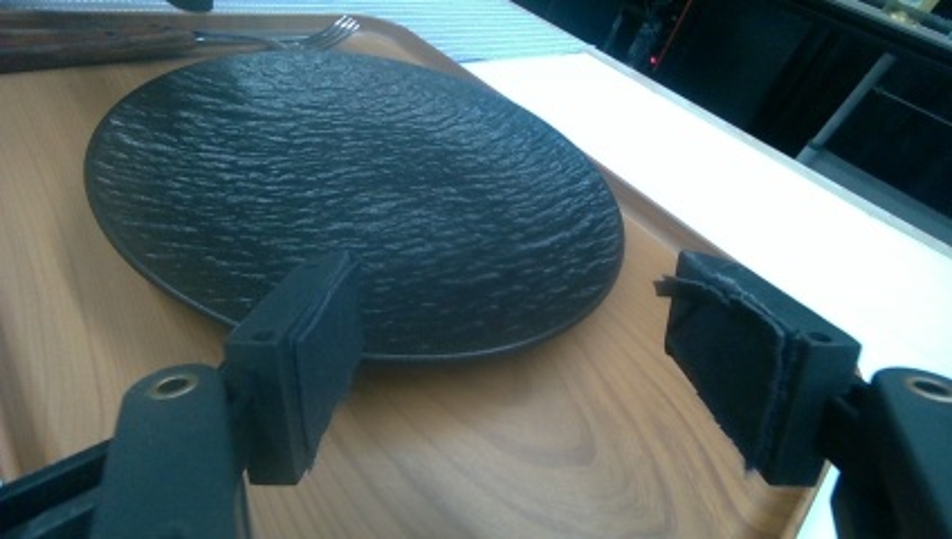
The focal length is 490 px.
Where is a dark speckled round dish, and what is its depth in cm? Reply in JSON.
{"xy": [275, 158], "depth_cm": 20.3}
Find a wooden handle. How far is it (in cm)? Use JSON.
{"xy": [34, 50], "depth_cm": 23.3}
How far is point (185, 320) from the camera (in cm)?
15.3
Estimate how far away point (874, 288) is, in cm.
28.8
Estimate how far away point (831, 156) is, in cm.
143.4
